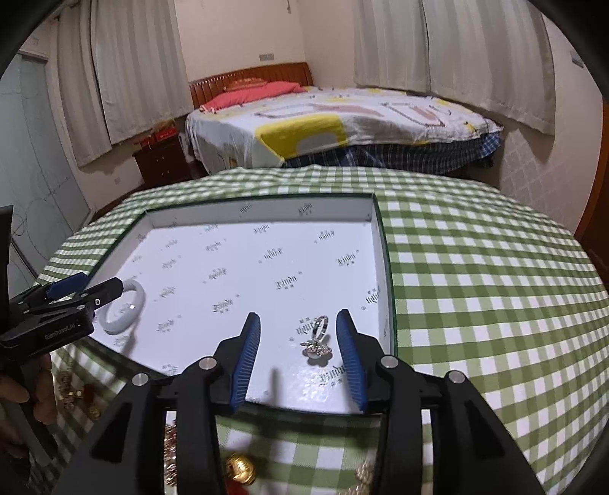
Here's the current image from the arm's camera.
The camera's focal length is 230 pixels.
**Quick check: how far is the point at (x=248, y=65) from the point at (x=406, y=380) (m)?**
2.844

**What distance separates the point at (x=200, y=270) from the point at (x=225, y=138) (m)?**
0.561

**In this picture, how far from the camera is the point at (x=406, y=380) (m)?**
0.065

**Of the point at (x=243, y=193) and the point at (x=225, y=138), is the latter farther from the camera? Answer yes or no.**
Yes

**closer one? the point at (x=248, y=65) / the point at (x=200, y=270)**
point at (x=200, y=270)

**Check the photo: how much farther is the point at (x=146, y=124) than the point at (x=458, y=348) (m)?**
1.504

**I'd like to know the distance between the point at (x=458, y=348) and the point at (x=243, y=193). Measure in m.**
0.323

